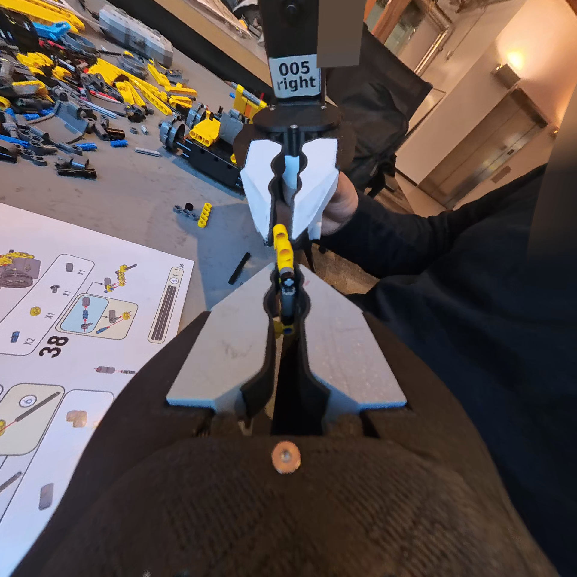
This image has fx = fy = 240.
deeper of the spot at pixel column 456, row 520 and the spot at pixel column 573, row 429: the spot at pixel column 573, row 429
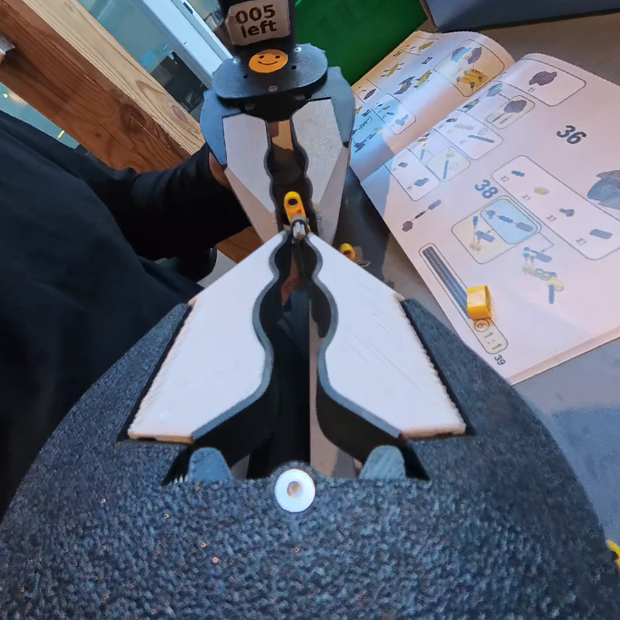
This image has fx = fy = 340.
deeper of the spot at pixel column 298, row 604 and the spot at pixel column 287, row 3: the spot at pixel column 287, row 3
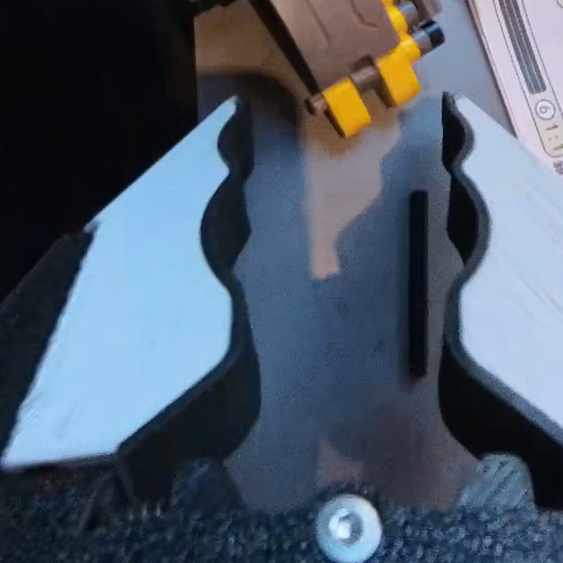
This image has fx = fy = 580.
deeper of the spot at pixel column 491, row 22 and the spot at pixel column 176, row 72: the spot at pixel column 176, row 72
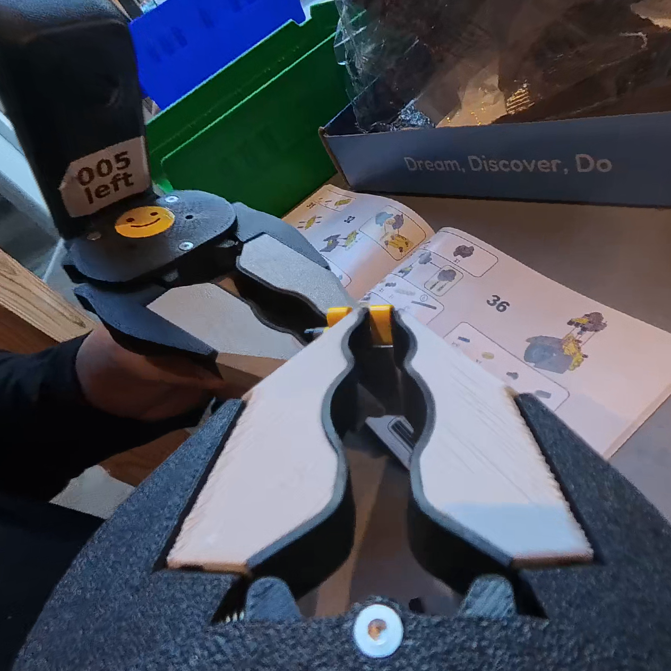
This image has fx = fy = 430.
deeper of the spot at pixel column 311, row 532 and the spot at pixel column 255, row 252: the spot at pixel column 255, row 252
